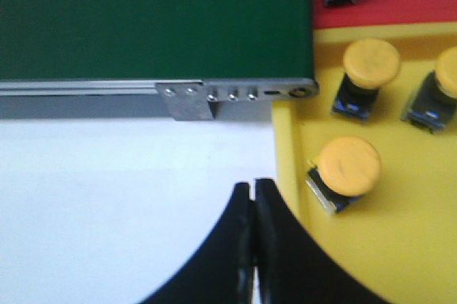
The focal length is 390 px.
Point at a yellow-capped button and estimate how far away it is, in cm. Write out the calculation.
Location: (372, 62)
Endpoints: (343, 64), (400, 64)
Apparent span = 400 - 343 = 57 px
True span: about 3.7 cm
Distance from the camera = focal length * true span / apparent span = 390 * 3.7 / 57 = 25.3 cm
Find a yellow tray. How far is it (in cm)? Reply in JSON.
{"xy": [423, 240], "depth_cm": 28.5}
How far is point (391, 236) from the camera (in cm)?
28.7
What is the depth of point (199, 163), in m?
0.317
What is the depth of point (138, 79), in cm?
27.1
